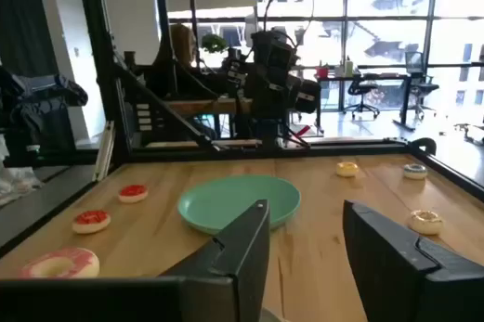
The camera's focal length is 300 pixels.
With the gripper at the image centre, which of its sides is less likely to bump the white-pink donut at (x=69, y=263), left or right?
right

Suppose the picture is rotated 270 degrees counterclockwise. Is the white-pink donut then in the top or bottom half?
top

